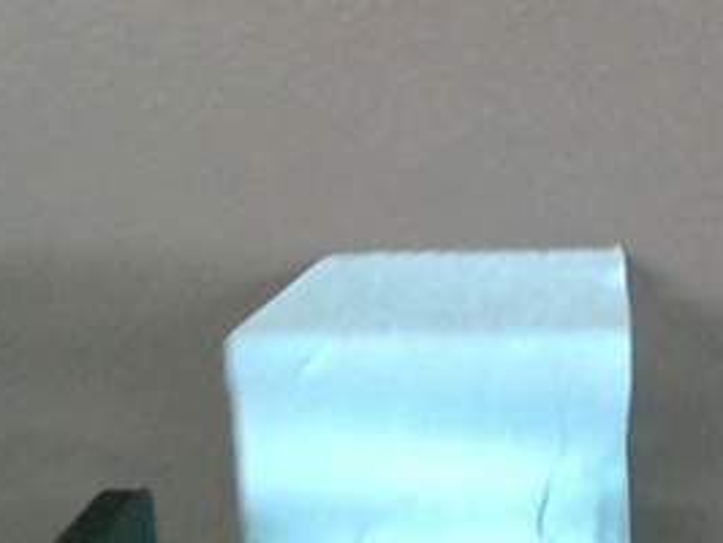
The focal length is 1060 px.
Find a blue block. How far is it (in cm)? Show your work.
Pixel: (430, 397)
Opposite edges: (243, 507), (626, 499)
Span in the image = √((626 − 243)² + (507 − 499)²) = 383 px
Physical span ≈ 5.3 cm
Distance from the camera = focal length × physical span ÷ span in the image = 1060 × 5.3 ÷ 383 = 14.7 cm
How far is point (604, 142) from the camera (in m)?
0.201
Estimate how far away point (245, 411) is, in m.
0.147
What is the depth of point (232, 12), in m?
0.202
